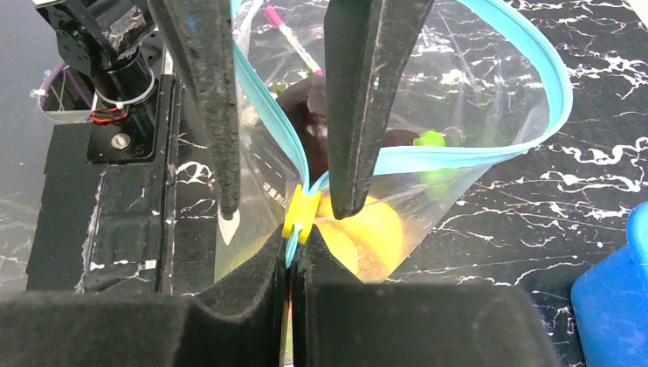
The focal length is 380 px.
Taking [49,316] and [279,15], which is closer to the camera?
[49,316]

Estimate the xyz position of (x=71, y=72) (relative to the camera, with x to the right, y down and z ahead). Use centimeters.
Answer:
(-30.8, -13.6, 45.1)

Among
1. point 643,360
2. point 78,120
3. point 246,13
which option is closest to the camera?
point 643,360

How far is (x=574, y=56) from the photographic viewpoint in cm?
55.0

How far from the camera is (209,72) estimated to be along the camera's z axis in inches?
3.26

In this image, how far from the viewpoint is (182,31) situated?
0.078 m

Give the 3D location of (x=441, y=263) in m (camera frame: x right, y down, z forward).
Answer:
(0.118, 0.080, 0.382)

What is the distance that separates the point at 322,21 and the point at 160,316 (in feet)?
1.829

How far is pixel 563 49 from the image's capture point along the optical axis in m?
0.555

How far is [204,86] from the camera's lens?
0.084 meters

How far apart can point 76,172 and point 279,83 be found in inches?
9.80

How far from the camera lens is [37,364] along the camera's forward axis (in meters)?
0.029

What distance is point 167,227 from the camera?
37.4cm

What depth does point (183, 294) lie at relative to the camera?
1.129ft

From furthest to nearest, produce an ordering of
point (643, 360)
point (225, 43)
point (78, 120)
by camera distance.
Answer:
point (78, 120)
point (643, 360)
point (225, 43)

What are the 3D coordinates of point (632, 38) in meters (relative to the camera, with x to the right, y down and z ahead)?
(0.467, -0.219, 0.581)

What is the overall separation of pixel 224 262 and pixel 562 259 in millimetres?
346

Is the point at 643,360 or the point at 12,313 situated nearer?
the point at 12,313

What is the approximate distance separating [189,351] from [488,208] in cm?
42.6

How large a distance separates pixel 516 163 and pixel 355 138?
16.29 inches

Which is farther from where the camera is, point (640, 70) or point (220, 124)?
point (640, 70)

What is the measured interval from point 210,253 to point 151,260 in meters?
0.057

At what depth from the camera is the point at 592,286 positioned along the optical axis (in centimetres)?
34.1
